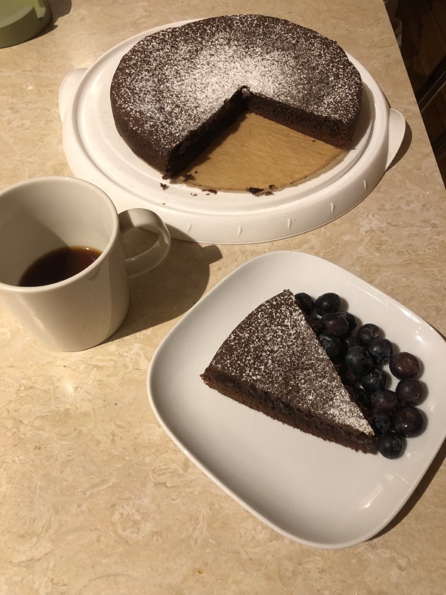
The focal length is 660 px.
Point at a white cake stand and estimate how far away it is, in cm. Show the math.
Position in the image: (222, 206)
Endpoints: (64, 147), (373, 186)
Apparent size = √((373 - 64)² + (186 - 147)²) = 311 px
Real size ≈ 26.6 cm
Distance from the camera = focal length · real size / apparent size = 660 · 26.6 / 311 = 56.5 cm
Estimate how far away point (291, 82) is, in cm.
59.7
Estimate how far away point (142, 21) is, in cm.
72.8
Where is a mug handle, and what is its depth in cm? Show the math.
Position in the image: (152, 251)
Endpoints: (142, 209), (148, 270)
Apparent size = √((148 - 142)² + (270 - 209)²) = 61 px
Real size ≈ 4.5 cm
Distance from the camera = focal length · real size / apparent size = 660 · 4.5 / 61 = 48.7 cm
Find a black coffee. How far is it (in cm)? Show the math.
Position in the image: (58, 265)
Endpoints: (18, 283), (98, 250)
Apparent size = √((98 - 18)² + (283 - 250)²) = 87 px
Real size ≈ 6.3 cm
Distance from the camera = focal length · real size / apparent size = 660 · 6.3 / 87 = 47.8 cm
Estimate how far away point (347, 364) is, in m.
0.465
